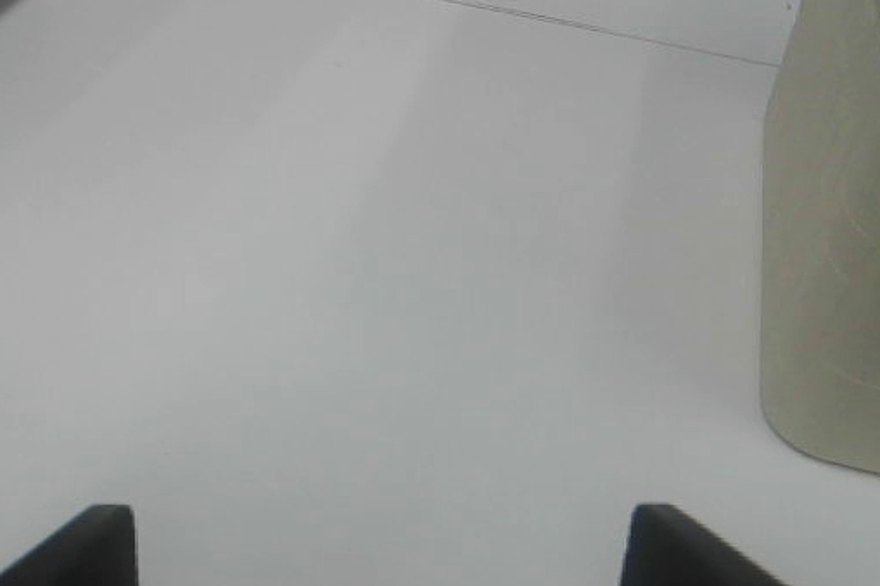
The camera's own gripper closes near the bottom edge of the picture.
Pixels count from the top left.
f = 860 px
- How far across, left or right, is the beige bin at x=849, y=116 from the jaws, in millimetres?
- 193 millimetres to the right, roughly.
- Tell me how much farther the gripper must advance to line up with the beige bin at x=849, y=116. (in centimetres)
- About 25 centimetres, forward only.
